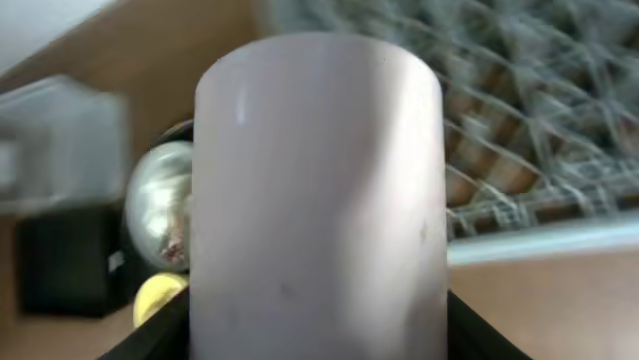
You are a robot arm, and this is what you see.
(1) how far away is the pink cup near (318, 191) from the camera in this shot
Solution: 0.064 m.
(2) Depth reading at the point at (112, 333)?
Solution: 0.573 m.
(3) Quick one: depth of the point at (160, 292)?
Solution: 0.484 m.
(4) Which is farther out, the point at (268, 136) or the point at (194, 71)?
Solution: The point at (194, 71).
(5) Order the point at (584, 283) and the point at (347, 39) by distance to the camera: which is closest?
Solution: The point at (347, 39).
